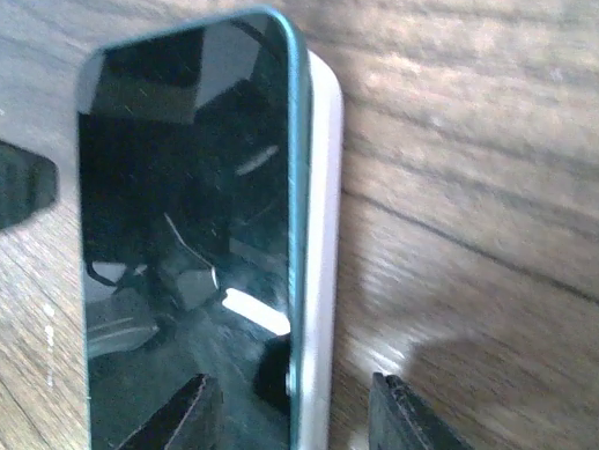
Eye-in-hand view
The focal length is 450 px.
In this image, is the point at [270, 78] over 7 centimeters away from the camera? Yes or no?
Yes
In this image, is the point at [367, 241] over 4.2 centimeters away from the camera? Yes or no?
Yes
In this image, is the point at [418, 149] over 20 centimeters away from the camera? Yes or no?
No
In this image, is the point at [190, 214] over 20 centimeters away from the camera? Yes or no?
No
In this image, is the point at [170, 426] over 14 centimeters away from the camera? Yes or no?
No
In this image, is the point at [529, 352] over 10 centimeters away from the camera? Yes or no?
No
